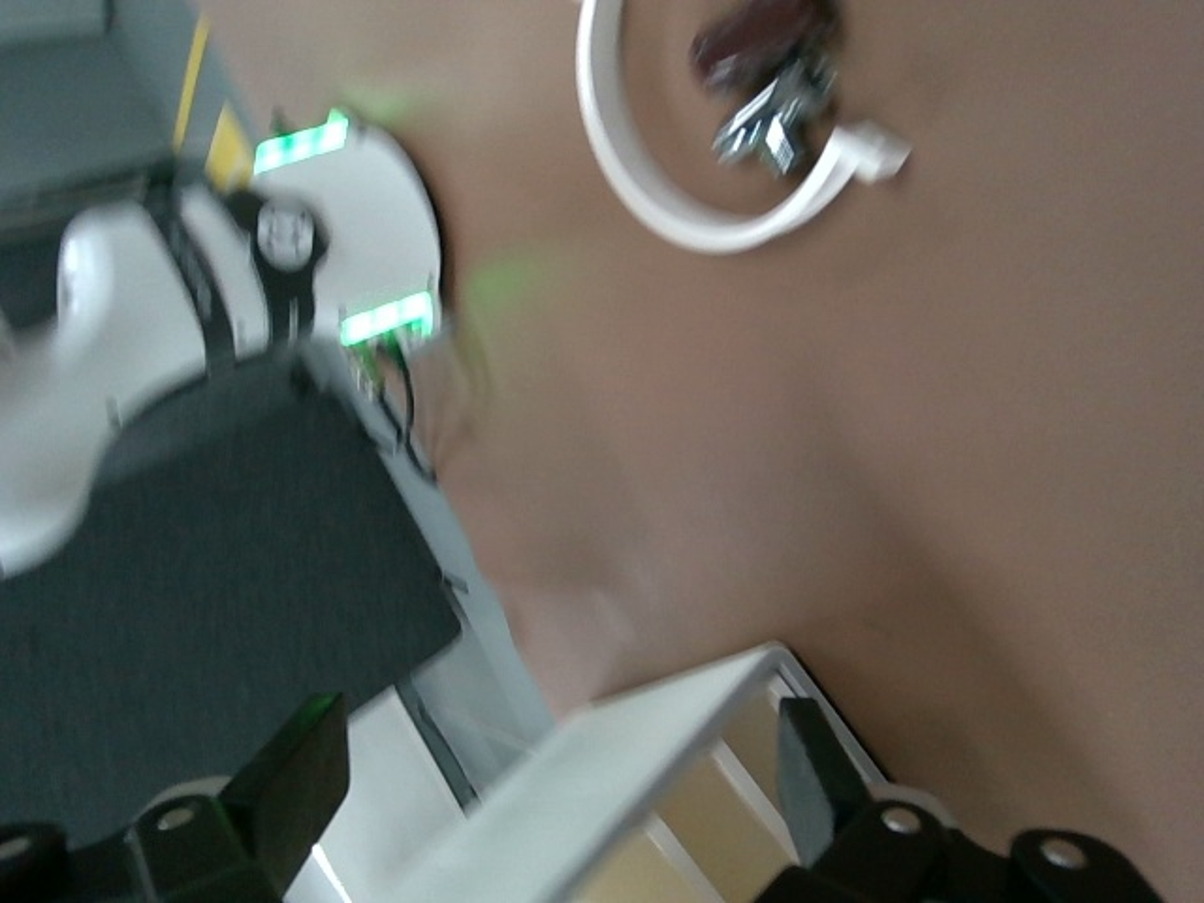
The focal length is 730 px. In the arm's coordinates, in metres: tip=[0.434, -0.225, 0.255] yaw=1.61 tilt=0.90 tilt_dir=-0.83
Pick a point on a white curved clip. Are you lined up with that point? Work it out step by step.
White curved clip: at (862, 151)
Spot straight below the gripper: (992, 341)
Error right in the image ≈ -0.065 m
Error up in the image ≈ 0.075 m
Image right, in the arm's axes = (cos(yaw), sin(yaw)) = (cos(1.61), sin(1.61)) = (-0.039, 0.999)
Image up, in the arm's axes = (-sin(yaw), cos(yaw)) = (-0.999, -0.039)
Move = error right * image right + error up * image up = -0.065 * (-0.039, 0.999) + 0.075 * (-0.999, -0.039) = (-0.072, -0.068) m
Target = tip + move = (0.434, -0.225) + (-0.072, -0.068) = (0.362, -0.293) m
Distance to move = sqrt((-0.072)^2 + (-0.068)^2) = 0.099 m
Lined up (within 0.02 m)? 0.099 >= 0.02, so no
